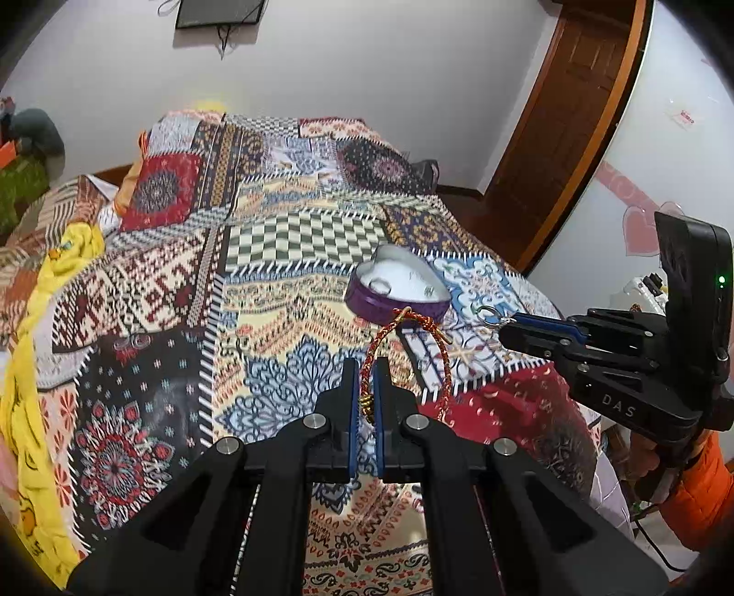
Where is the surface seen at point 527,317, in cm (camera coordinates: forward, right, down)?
(17.7, 11.3, 1.6)

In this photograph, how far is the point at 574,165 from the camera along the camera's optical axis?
1.32m

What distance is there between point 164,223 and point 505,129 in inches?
91.90

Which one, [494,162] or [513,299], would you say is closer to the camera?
[513,299]

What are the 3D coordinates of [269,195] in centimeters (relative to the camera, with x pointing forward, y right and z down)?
(48.4, -18.5, -18.8)

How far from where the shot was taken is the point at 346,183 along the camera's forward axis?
636mm

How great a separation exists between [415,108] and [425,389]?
1.77 metres

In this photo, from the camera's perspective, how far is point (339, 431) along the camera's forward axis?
0.08 metres

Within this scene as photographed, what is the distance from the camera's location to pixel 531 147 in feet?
5.31

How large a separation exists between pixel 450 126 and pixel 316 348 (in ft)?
6.42

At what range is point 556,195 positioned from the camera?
150.1 centimetres

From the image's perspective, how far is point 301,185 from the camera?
527mm

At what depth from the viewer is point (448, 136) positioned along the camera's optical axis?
1.70 metres

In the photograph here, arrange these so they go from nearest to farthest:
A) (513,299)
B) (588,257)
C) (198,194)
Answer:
(513,299) → (198,194) → (588,257)

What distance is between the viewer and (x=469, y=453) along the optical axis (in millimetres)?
67

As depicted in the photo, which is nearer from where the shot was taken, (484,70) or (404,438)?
(404,438)

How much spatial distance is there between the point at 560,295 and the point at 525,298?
0.99 m
